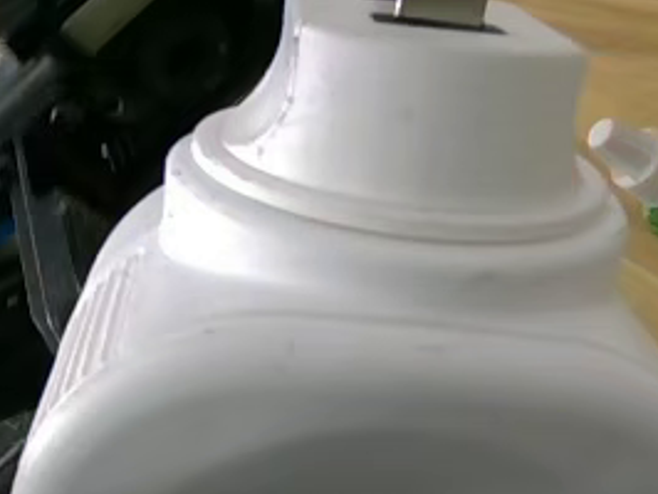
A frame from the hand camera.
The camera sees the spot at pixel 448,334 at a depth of 2.6in.
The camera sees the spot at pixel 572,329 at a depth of 2.7in.
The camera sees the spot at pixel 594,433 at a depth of 2.6in.
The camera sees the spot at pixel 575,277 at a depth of 2.8in.
